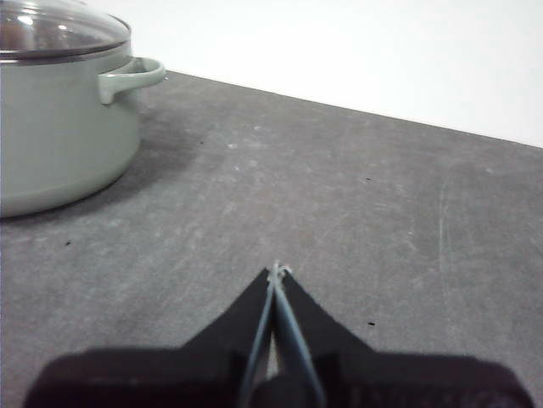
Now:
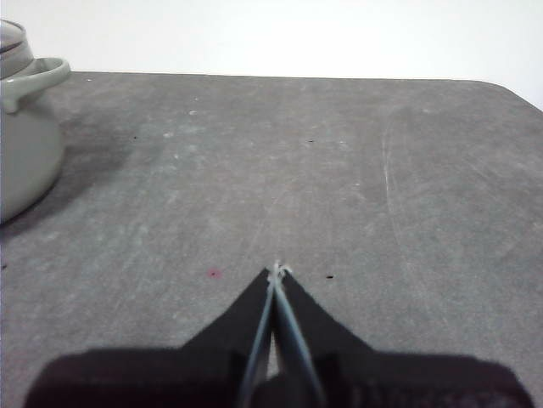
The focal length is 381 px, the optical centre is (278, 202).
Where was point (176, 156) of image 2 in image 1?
[236, 168]
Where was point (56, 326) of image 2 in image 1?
[106, 312]
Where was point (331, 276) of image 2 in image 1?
[372, 323]
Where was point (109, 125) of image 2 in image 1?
[179, 126]
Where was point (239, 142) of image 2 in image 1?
[298, 166]
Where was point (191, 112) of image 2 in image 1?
[256, 127]
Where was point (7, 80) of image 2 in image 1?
[108, 74]
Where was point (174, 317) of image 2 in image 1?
hidden
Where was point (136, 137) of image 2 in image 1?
[202, 142]
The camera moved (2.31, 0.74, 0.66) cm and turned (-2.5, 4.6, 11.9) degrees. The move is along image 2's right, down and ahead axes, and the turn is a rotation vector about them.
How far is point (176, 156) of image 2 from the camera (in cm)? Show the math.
Same point in image 1: (236, 168)
Lens distortion: small
With the camera's turn undone = (236, 168) rotated by (2.5, -4.6, -11.9) degrees = (197, 164)
Shift in x = 197 − 176 = 21 px
Pixels from centre = 197 − 278 = -81 px
Depth = (focal length × move right − pixels from centre × move ahead) ÷ shift = (381 × 2.31 − (-81) × 0.66) ÷ 21 = (880.11 − (-53.46)) ÷ 21 = 933.57 ÷ 21 = 44.5 cm
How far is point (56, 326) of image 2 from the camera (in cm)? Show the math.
Same point in image 1: (106, 312)
Lens distortion: small
With the camera's turn undone = (106, 312) rotated by (2.5, -4.6, -11.9) degrees = (96, 335)
Shift in x = 96 − 56 = 40 px
Pixels from centre = 96 − 278 = -182 px
Depth = (focal length × move right − pixels from centre × move ahead) ÷ shift = (381 × 2.31 − (-182) × 0.66) ÷ 40 = (880.11 − (-120.12)) ÷ 40 = 1000.23 ÷ 40 = 25.0 cm
